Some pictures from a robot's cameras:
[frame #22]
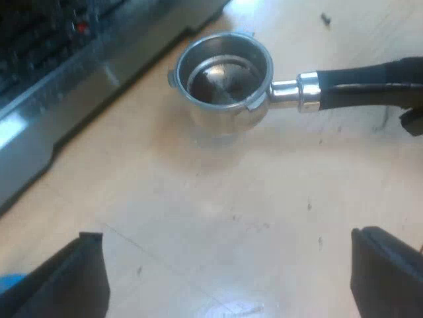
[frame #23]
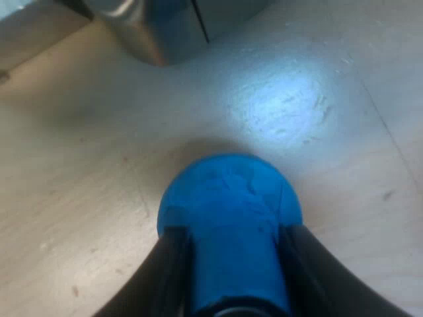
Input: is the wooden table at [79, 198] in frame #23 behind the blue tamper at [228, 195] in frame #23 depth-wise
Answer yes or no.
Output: yes
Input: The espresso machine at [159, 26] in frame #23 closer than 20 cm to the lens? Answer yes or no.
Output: yes
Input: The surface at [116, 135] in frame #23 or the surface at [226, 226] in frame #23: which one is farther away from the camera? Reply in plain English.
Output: That would be the surface at [116, 135] in frame #23.
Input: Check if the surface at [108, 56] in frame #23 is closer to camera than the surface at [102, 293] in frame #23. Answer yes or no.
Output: yes
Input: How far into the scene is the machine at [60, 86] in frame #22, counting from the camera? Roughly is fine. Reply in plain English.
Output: 26 cm from the camera.
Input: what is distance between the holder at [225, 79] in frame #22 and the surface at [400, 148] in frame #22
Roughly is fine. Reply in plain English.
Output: I get 16 cm.
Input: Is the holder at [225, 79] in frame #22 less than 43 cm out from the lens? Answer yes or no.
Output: yes
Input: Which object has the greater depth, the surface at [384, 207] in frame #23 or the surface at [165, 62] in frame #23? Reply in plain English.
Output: the surface at [384, 207] in frame #23
